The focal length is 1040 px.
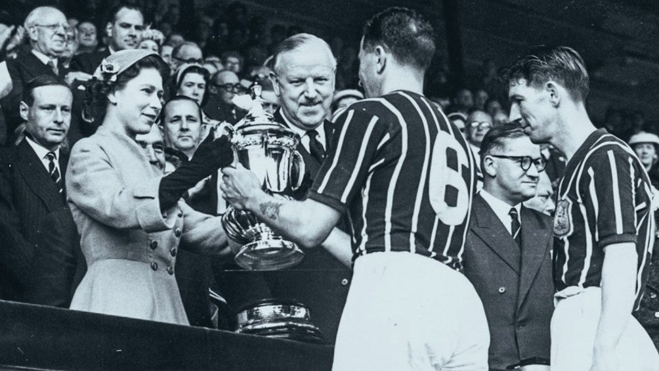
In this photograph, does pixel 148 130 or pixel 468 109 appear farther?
pixel 468 109

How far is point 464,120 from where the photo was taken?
8.35 m

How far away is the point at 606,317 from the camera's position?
9.70 feet

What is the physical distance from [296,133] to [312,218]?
0.86 metres

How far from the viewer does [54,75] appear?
578cm

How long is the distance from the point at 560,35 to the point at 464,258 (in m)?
10.0

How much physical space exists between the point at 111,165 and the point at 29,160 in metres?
1.72

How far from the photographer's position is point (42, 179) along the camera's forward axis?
5023mm

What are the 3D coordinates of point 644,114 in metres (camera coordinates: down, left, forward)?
(-0.90, -3.99, 13.17)

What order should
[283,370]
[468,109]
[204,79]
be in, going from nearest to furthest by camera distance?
[283,370] < [204,79] < [468,109]

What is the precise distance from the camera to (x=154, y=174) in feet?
12.3

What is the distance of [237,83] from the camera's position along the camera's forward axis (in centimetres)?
726

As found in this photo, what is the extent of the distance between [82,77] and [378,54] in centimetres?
354

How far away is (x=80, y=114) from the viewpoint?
591 cm

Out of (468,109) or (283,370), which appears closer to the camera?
(283,370)

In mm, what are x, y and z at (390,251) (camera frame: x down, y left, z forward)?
(177, -162, 2783)

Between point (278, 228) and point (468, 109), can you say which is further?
point (468, 109)

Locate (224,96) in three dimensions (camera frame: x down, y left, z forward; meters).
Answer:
(-0.61, 0.71, 7.11)

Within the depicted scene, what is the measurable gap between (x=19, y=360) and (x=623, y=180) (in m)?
1.84

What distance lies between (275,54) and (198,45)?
391cm

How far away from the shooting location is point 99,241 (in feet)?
11.4

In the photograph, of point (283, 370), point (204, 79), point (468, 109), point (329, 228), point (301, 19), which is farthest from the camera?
point (301, 19)

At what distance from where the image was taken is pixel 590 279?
10.6 ft
